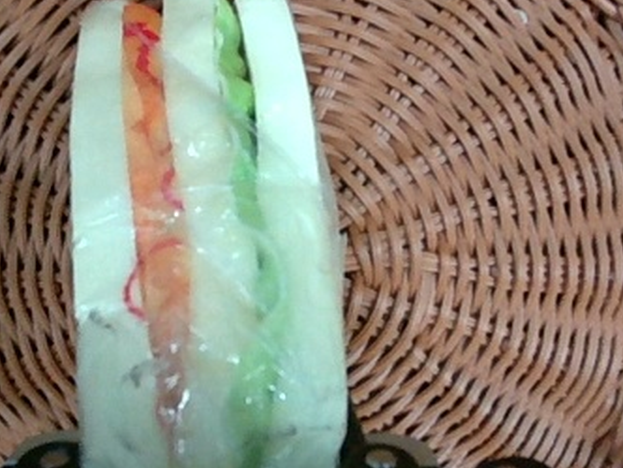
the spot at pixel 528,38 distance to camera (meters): 0.192
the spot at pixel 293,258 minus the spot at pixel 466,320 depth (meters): -0.067
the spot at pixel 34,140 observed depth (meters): 0.192
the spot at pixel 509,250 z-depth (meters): 0.203
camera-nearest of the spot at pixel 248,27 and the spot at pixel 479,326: spot at pixel 248,27
